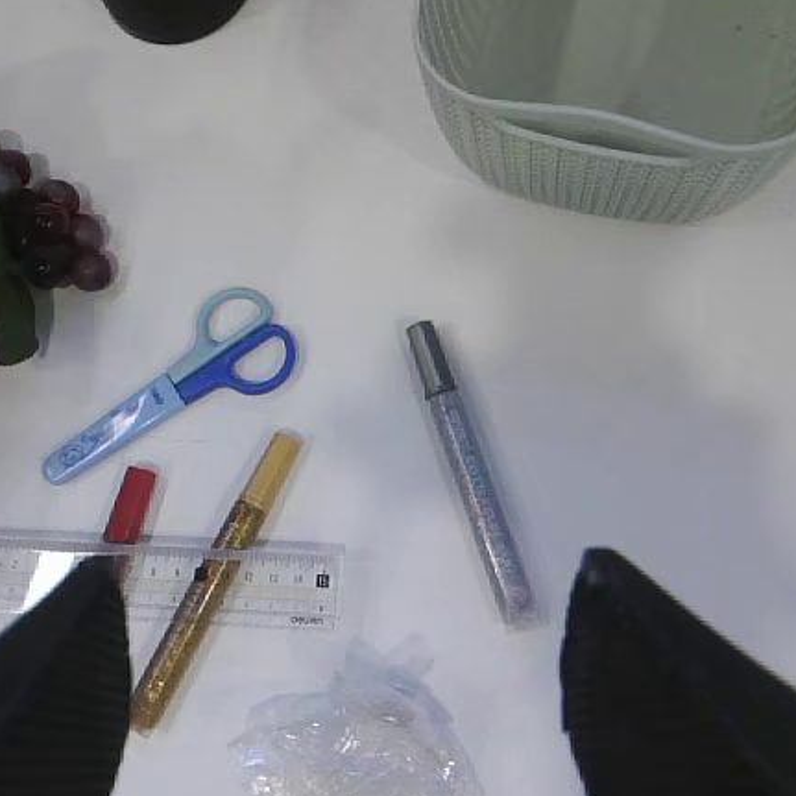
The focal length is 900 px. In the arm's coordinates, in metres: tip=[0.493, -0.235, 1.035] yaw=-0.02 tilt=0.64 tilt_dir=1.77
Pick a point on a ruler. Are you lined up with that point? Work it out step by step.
Ruler: pixel (152, 575)
Where the gripper would land if it went straight down: (428, 571)
Error right in the image ≈ -0.113 m
Error up in the image ≈ 0.000 m
Image right, in the arm's axes = (cos(yaw), sin(yaw)) = (cos(-0.02), sin(-0.02)) = (1.000, -0.020)
Image up, in the arm's axes = (-sin(yaw), cos(yaw)) = (0.020, 1.000)
Move = error right * image right + error up * image up = -0.113 * (1.000, -0.020) + 0.000 * (0.020, 1.000) = (-0.113, 0.002) m
Goal = tip + move = (0.493, -0.235) + (-0.113, 0.002) = (0.380, -0.233) m
Distance to move = sqrt((-0.113)^2 + 0.002^2) = 0.113 m
Lined up (within 0.02 m)? 0.113 >= 0.02, so no
